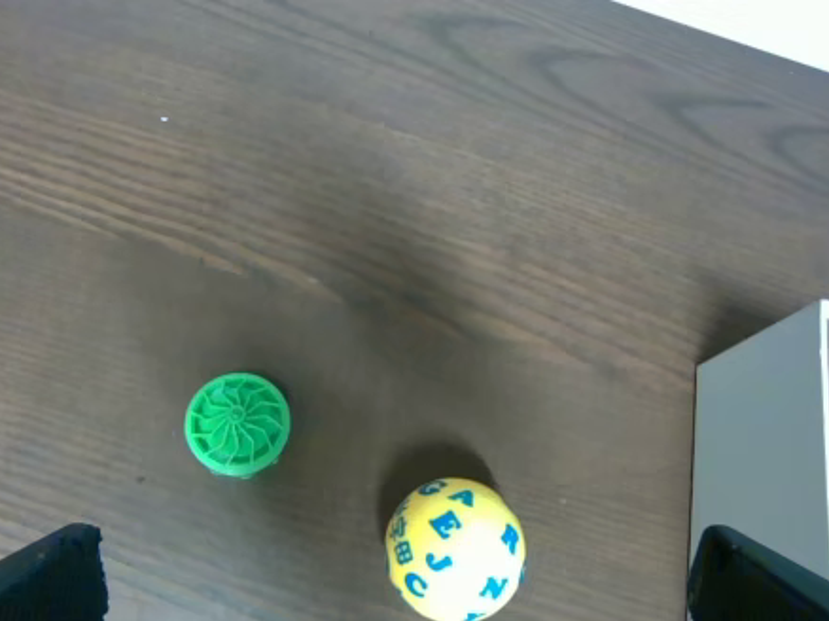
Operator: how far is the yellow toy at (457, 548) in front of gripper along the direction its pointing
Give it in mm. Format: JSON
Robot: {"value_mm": 128}
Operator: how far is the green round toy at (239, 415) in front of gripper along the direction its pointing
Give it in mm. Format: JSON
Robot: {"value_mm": 190}
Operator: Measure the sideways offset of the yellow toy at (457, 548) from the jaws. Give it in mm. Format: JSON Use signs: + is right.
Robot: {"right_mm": 30}
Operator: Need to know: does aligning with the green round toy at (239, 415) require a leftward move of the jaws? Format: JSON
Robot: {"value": true}
